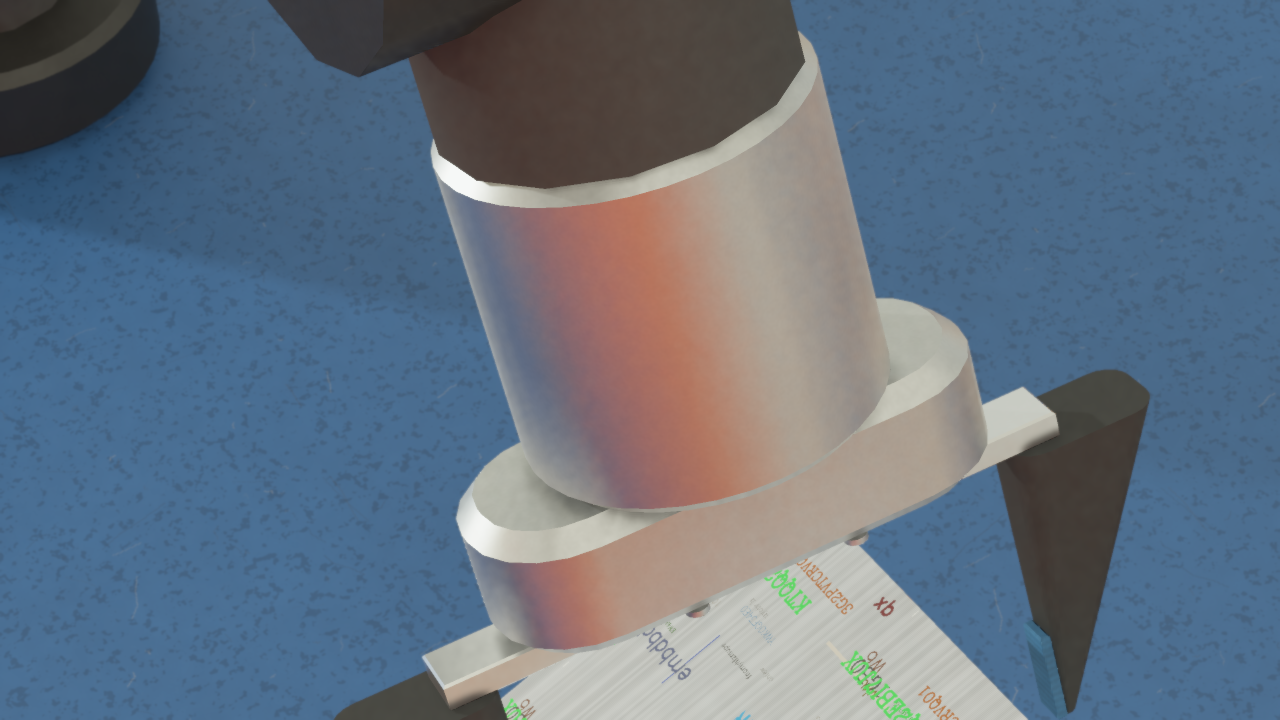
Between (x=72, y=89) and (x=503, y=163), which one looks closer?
(x=503, y=163)

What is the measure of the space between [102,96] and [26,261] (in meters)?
0.070

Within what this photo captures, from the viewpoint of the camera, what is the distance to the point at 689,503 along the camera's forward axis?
58.4 centimetres

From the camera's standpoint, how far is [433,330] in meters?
1.012

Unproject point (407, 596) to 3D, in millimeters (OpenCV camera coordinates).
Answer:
(-67, 68, 936)

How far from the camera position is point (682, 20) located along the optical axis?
54.1cm

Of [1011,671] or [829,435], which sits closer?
[829,435]

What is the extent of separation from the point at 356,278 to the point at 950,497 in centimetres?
20.8

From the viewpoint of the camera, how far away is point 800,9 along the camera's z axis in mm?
1117

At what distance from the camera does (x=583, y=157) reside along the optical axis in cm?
55.0

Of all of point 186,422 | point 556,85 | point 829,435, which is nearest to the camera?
point 556,85

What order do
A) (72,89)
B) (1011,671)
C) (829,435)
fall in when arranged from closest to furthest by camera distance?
(829,435), (1011,671), (72,89)

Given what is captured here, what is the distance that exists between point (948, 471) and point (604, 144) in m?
0.110

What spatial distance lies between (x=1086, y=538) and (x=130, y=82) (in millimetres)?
526

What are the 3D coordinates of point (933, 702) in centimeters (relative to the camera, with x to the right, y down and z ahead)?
(5.9, 6.8, 64.7)

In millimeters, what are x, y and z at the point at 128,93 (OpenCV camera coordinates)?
(-173, -90, 1091)

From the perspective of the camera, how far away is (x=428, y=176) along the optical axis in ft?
3.489

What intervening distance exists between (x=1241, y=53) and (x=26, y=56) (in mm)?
405

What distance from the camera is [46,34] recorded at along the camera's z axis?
3.503ft

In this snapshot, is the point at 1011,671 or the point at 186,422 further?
the point at 186,422

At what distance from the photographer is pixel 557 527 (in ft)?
1.949

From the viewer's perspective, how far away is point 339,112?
1.088m

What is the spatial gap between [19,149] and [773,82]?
22.16 inches
